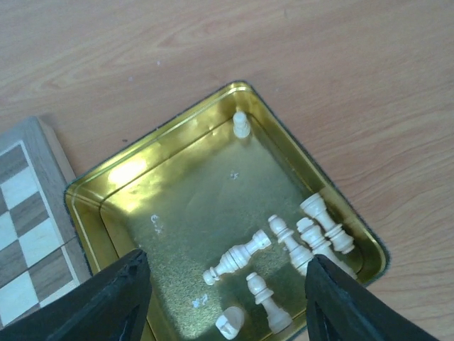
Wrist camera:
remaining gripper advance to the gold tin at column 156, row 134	0.14 m
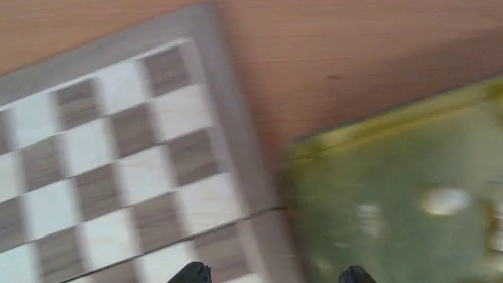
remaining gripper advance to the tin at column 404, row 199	0.13 m
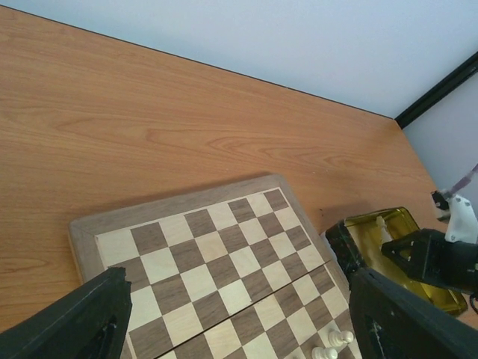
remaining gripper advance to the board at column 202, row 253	0.18 m
